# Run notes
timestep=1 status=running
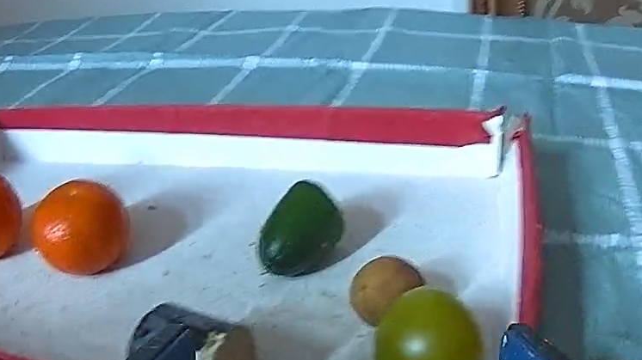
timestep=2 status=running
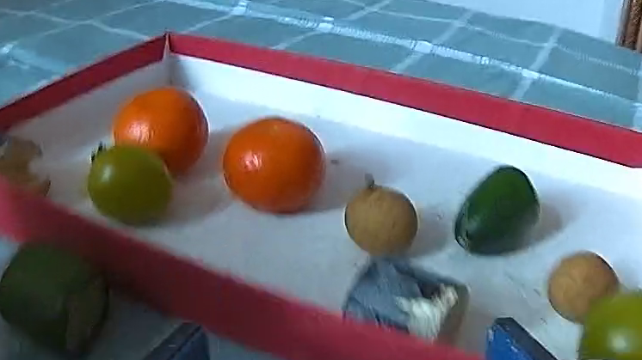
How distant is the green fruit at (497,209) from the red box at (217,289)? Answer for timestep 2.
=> Approximately 11.9 cm.
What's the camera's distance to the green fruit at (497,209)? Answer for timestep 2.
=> Somewhere near 25.2 cm.
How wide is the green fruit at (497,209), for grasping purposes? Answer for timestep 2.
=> I'd estimate 3.0 cm.
